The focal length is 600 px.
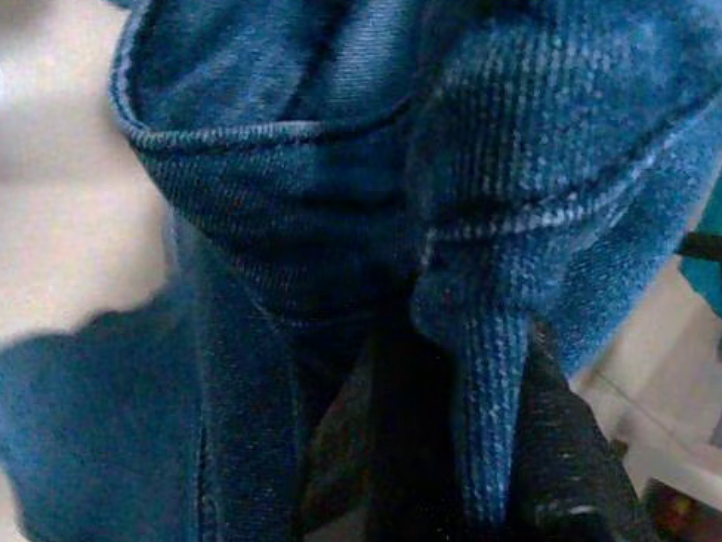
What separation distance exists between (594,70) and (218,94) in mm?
59

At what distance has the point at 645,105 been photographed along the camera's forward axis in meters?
0.057

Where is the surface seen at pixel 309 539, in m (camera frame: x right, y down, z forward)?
(-0.005, 0.027, 0.061)

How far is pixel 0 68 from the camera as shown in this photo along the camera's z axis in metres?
0.664

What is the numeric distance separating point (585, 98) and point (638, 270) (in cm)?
5.5

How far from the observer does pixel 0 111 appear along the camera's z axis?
0.669 metres

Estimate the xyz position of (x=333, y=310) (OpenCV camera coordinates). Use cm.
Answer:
(-0.4, 0.6, 9.0)

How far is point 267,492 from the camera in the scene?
0.333 feet

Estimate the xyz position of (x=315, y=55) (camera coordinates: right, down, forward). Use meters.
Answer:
(-0.007, -0.035, 0.095)

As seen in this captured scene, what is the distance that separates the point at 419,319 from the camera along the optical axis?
0.067 metres

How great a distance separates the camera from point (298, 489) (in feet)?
0.221

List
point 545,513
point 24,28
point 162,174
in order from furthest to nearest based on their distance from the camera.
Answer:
point 24,28, point 162,174, point 545,513

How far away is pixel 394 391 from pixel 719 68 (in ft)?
0.156

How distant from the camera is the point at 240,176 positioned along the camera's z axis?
7.7 centimetres

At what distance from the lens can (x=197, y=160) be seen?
74 mm

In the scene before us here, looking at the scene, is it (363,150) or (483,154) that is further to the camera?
(363,150)

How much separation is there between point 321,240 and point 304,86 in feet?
0.090

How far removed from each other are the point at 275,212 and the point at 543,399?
4.2 cm

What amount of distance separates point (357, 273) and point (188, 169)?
2.7cm

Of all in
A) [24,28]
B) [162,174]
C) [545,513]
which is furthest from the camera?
[24,28]

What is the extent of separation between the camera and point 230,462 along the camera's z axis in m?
0.104

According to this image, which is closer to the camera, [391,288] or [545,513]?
[545,513]

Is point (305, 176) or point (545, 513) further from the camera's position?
point (305, 176)
